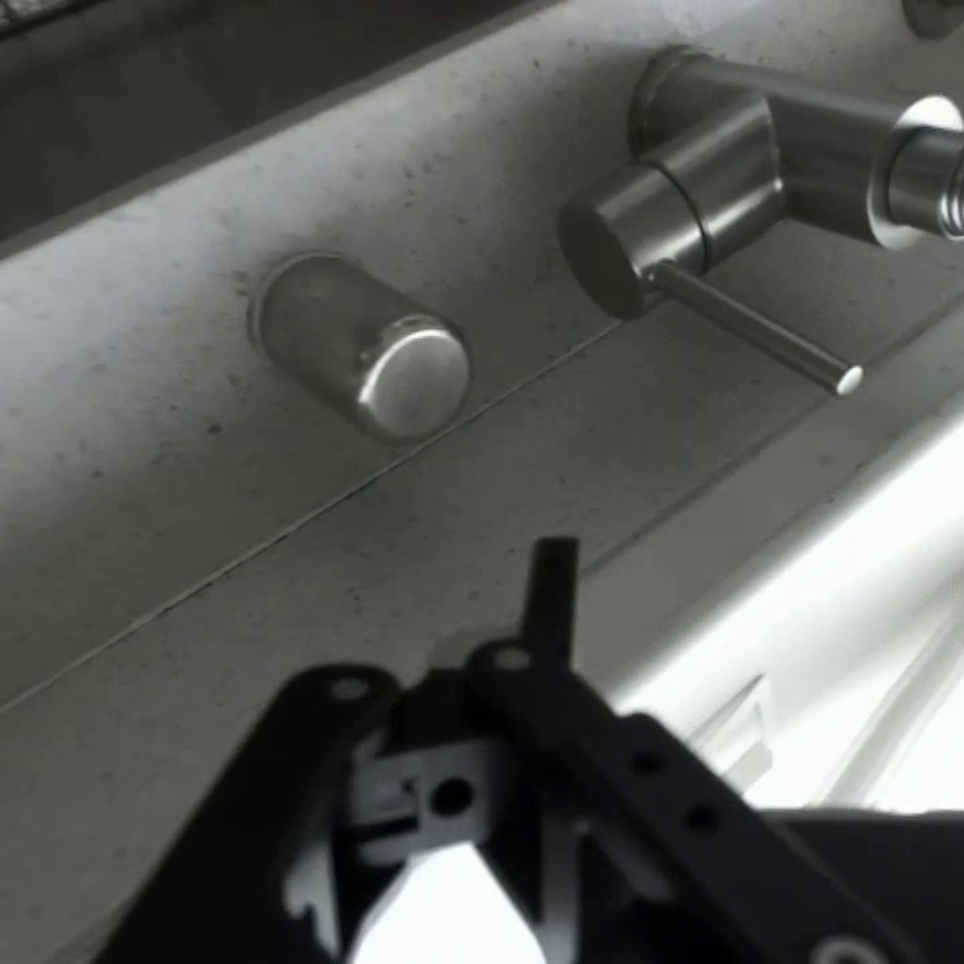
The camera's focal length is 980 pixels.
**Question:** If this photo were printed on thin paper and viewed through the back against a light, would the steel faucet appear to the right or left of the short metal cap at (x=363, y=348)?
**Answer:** Left.

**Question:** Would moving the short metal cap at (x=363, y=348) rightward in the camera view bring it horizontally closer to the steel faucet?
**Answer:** Yes.

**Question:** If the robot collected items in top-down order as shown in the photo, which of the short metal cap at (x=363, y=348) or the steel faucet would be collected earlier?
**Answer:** The steel faucet.

